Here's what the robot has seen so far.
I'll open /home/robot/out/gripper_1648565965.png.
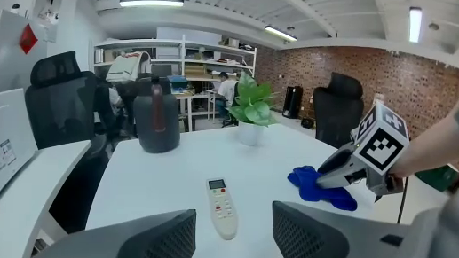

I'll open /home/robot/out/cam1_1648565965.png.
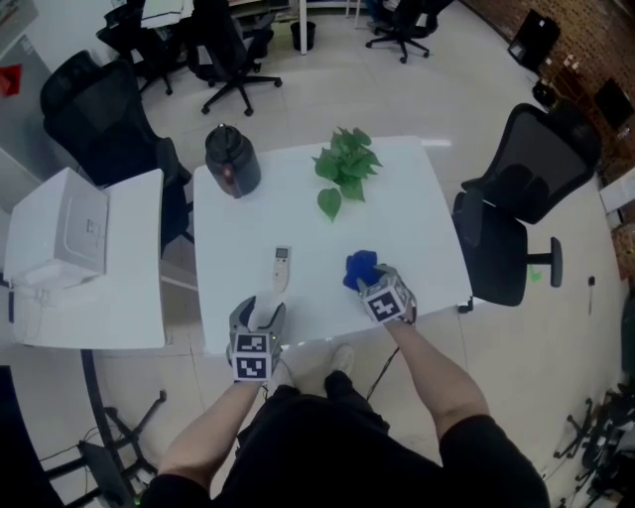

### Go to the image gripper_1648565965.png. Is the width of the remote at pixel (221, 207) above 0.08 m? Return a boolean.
False

